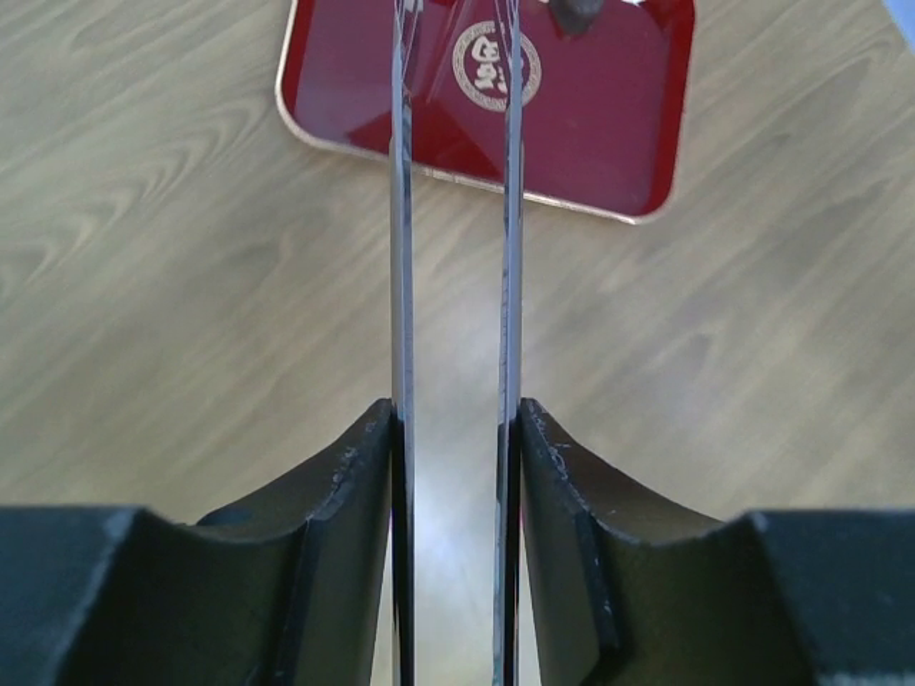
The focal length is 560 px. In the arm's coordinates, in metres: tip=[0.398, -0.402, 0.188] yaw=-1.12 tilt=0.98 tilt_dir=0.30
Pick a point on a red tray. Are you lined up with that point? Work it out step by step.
Red tray: pixel (605, 92)
Spot straight below the gripper: (390, 400)
Error right in the picture: about 0.135 m
Error up in the picture: about 0.196 m
Picture right, in the arm's axes = (cos(yaw), sin(yaw)) = (cos(-1.12), sin(-1.12)) = (0.436, -0.900)
Picture up, in the arm's axes = (-sin(yaw), cos(yaw)) = (0.900, 0.436)
Move = error right * picture right + error up * picture up = 0.135 * (0.436, -0.900) + 0.196 * (0.900, 0.436) = (0.235, -0.036) m
Goal = tip + move = (0.398, -0.402) + (0.235, -0.036) = (0.633, -0.438) m
Distance to move = sqrt(0.235^2 + (-0.036)^2) = 0.238 m
Lined up (within 0.02 m)? 0.238 >= 0.02, so no
